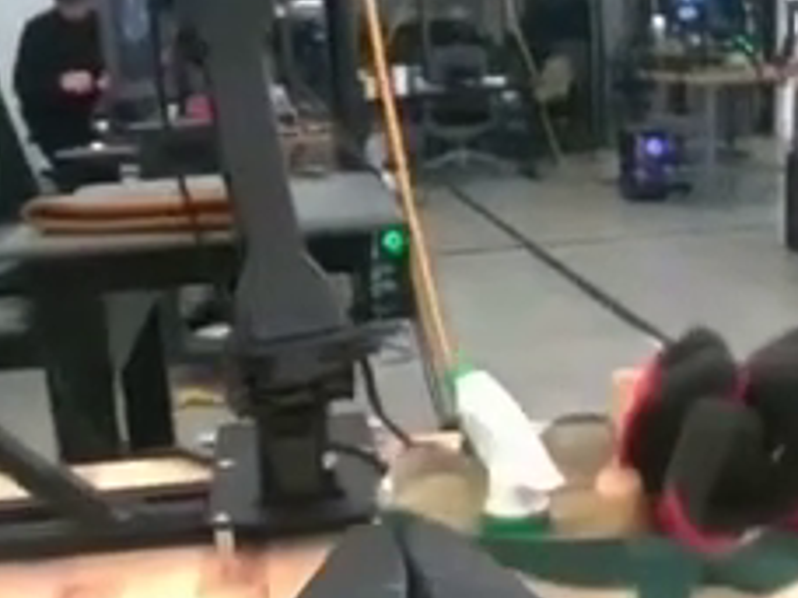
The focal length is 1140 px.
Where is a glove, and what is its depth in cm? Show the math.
Location: (754, 438)
Endpoints: (753, 353), (768, 527)
Apparent size = √((768 − 753)² + (527 − 353)²) = 175 px
Real size ≈ 6.1 cm
Distance = focal length × real size ÷ apparent size = 1140 × 6.1 ÷ 175 = 39.7 cm
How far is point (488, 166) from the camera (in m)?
6.166
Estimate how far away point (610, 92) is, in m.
6.167
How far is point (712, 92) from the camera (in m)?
6.309
